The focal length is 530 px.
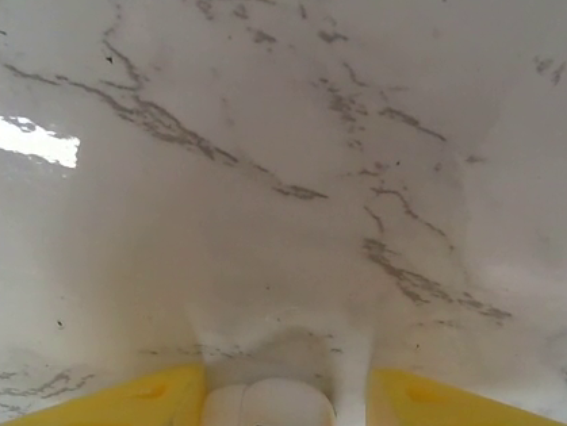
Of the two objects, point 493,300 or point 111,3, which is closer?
point 111,3

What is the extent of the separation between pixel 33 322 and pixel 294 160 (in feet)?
0.16

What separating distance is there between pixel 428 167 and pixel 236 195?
2.7cm

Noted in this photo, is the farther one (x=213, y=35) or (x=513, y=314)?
(x=513, y=314)

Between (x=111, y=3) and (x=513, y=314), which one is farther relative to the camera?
(x=513, y=314)

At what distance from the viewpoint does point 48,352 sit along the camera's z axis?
0.289 feet

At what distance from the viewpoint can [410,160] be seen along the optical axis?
0.07 metres

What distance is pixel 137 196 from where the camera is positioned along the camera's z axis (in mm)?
73

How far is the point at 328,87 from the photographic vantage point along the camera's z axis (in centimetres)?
6.6

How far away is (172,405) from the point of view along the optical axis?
2.97 inches

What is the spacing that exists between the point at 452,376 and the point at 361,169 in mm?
46

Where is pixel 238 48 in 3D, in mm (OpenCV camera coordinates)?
(-5, -20, 63)

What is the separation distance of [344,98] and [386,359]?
0.05m

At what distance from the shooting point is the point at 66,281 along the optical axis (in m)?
0.08

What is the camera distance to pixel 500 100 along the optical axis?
68 millimetres

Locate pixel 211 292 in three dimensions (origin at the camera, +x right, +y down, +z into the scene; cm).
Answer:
(-1.1, 1.2, 8.3)

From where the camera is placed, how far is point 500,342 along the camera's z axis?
0.09 metres

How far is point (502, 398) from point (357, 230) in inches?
1.90

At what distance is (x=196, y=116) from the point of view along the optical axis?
6.7cm

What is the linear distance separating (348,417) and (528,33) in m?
0.07

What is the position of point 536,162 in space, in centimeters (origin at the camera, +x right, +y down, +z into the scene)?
(3.5, -0.7, 7.3)
